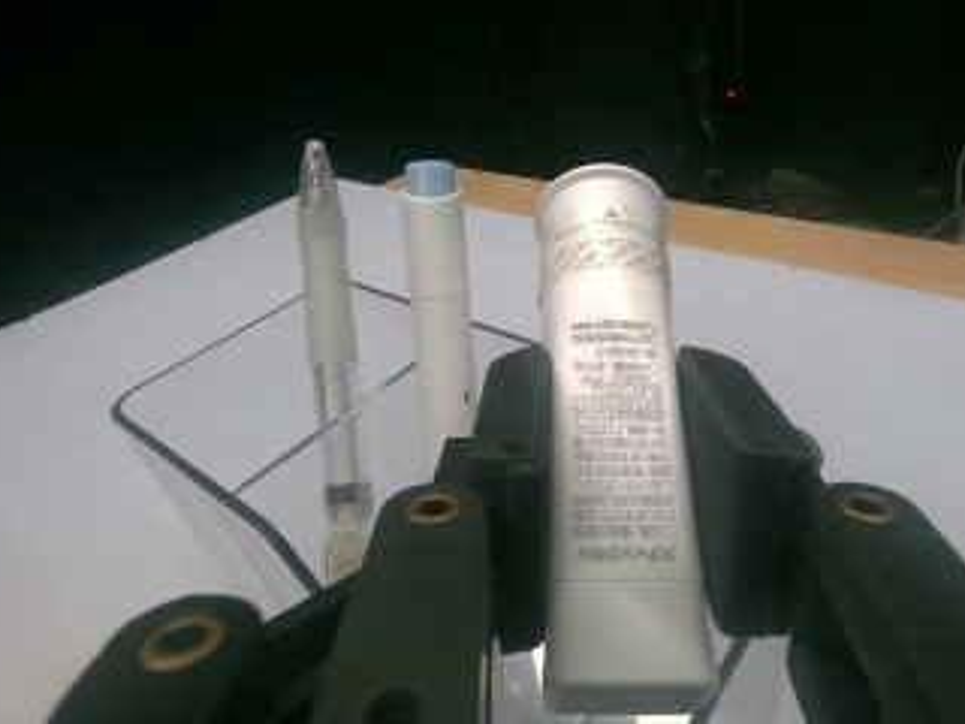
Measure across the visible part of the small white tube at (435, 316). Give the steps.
Actual span ≈ 1.2 cm
Opposite edges: (414, 319), (468, 314)
Span in pixels = sqrt((468 - 414)^2 + (319 - 314)^2) = 54 px
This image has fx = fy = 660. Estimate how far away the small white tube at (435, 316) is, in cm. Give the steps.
Distance = focal length * actual span / span in pixels = 660 * 1.2 / 54 = 14.7 cm
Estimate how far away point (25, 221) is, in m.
0.610
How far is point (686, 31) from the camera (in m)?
1.711
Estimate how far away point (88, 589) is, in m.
0.228
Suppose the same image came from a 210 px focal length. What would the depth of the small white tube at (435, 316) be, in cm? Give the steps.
Distance = focal length * actual span / span in pixels = 210 * 1.2 / 54 = 4.7 cm
